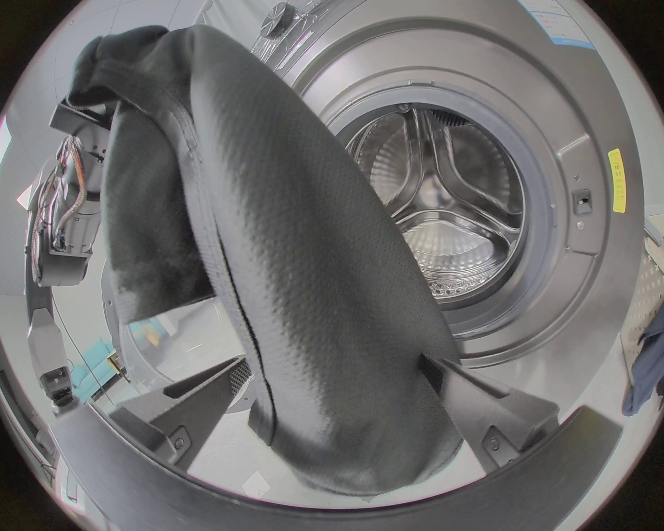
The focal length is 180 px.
The point at (476, 368) vs the point at (432, 129): is the first one nearer the camera? Reply YES or NO.

YES

Quick one: depth of the point at (475, 325)? In centimeters, please.

18.6

the point at (479, 187) further from lens than the point at (494, 292)
Reply YES or NO.

YES

So how far away from us is the point at (344, 123) in this picture? In centimeters, please.

16.5

